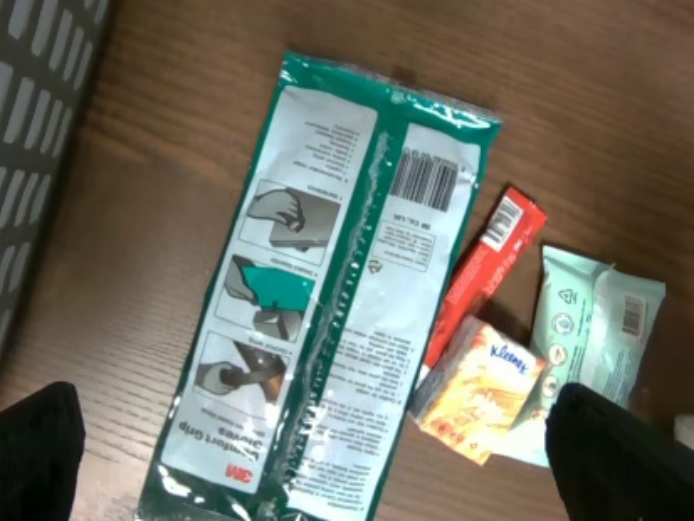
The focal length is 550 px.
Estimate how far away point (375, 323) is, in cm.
32.3
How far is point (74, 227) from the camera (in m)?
0.33
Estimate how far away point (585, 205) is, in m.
0.36
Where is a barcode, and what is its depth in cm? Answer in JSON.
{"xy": [427, 173], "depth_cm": 32.8}
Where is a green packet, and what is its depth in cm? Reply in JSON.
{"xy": [278, 442], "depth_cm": 32.0}
